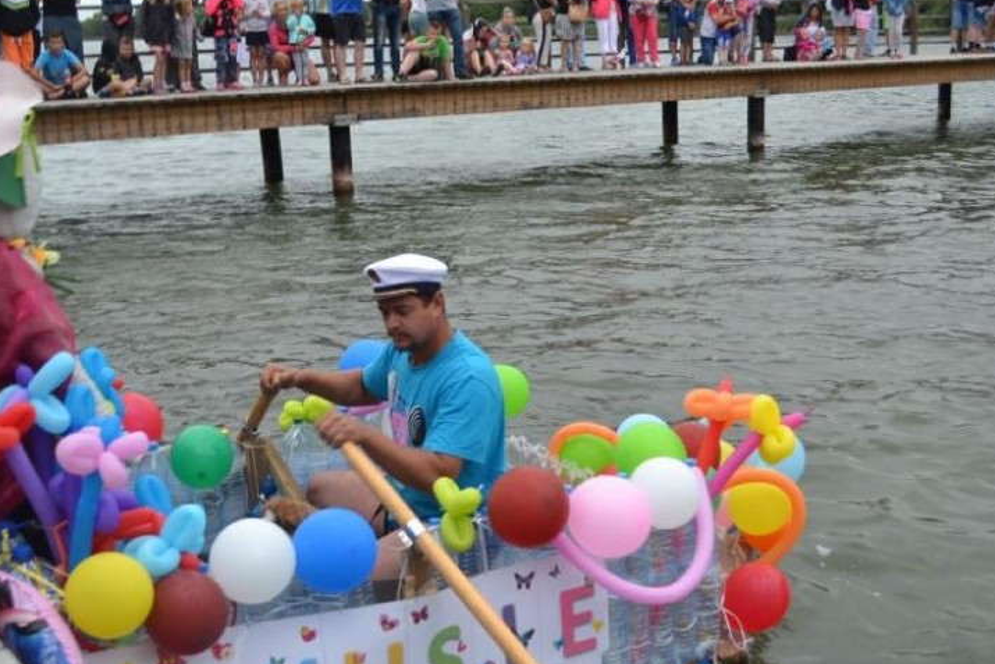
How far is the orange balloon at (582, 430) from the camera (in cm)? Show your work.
Opposite edges: (548, 445), (616, 432)
True span: about 24.6 cm
Span in pixels = sqrt((616 - 548)^2 + (445 - 432)^2) = 69 px
Focal length: about 1430 px
Distance from the camera = focal length * true span / span in pixels = 1430 * 24.6 / 69 = 509.8 cm
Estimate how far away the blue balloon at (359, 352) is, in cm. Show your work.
Opposite edges: (340, 369), (380, 339)
True span: about 17.9 cm
Span in pixels = sqrt((380 - 340)^2 + (369 - 339)^2) = 50 px
Distance from the camera = focal length * true span / span in pixels = 1430 * 17.9 / 50 = 511.9 cm
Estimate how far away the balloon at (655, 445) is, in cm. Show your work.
Opposite edges: (616, 461), (683, 443)
True span: about 23.3 cm
Span in pixels = sqrt((683 - 616)^2 + (461 - 443)^2) = 69 px
Distance from the camera = focal length * true span / span in pixels = 1430 * 23.3 / 69 = 482.9 cm
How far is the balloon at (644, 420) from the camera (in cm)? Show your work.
Opposite edges: (616, 431), (663, 420)
True span: about 17.3 cm
Span in pixels = sqrt((663 - 616)^2 + (431 - 420)^2) = 48 px
Distance from the camera = focal length * true span / span in pixels = 1430 * 17.3 / 48 = 515.4 cm
